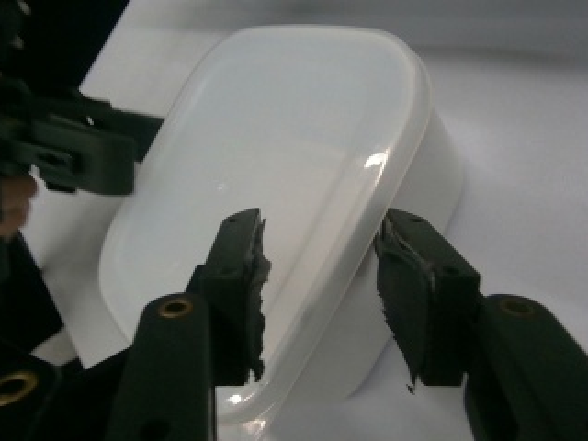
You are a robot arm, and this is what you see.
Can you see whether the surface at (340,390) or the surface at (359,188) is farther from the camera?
the surface at (340,390)
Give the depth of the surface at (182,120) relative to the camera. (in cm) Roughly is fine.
16 cm
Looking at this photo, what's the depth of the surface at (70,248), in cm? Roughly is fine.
33 cm
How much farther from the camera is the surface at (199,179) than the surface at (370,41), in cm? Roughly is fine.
3 cm
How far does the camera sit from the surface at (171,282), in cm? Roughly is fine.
13 cm
